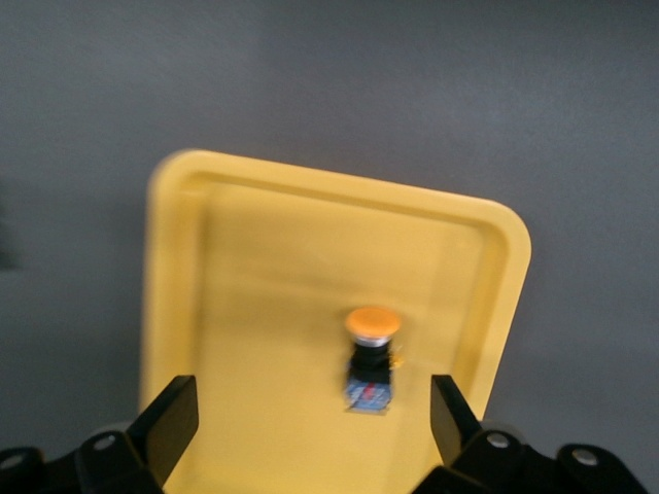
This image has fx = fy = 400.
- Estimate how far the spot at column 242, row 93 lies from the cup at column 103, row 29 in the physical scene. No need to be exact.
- This photo doesn't show any cup.
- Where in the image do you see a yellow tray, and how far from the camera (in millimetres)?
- column 184, row 309, 324 millimetres
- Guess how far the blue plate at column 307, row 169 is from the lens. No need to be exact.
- I can't tell, because I don't see any blue plate.
